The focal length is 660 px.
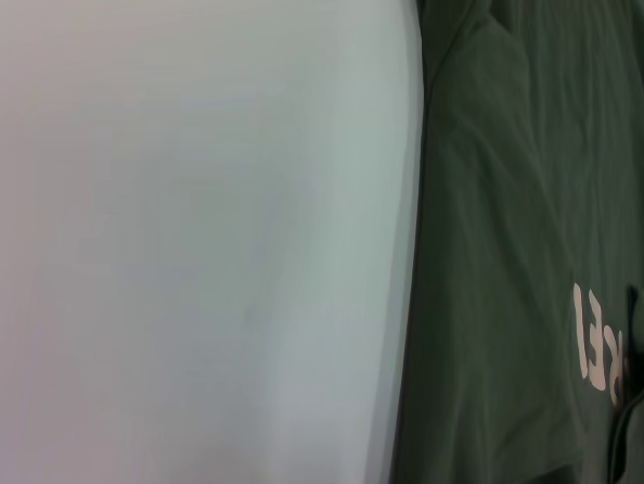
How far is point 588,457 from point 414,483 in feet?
0.587

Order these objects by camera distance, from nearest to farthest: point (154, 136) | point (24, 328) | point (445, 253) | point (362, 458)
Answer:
point (24, 328)
point (154, 136)
point (362, 458)
point (445, 253)

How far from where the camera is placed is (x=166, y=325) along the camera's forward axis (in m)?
0.141

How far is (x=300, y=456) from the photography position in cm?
16.9

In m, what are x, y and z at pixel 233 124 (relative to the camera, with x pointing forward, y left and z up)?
(0.166, 0.022, 0.030)

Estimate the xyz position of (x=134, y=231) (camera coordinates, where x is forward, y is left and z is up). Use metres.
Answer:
(0.138, 0.039, 0.002)

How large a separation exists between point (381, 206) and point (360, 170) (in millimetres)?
15

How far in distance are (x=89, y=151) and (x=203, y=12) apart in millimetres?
53

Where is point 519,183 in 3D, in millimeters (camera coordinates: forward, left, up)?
(269, -80, 23)

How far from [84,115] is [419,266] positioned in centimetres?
12.8

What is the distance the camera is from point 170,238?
14.5 cm

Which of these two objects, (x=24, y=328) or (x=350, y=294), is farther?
(x=350, y=294)

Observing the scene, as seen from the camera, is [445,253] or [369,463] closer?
[369,463]

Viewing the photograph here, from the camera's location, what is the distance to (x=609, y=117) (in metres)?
0.464

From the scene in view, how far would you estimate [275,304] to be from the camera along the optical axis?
0.556ft

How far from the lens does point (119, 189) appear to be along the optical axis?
13.7 centimetres

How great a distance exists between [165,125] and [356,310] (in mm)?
81

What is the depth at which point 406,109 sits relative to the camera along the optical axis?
240mm

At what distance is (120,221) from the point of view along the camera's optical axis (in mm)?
136

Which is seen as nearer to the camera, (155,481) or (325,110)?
(155,481)

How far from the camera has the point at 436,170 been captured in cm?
23.8

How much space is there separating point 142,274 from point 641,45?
1.795 ft

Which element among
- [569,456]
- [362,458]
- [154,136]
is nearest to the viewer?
[154,136]
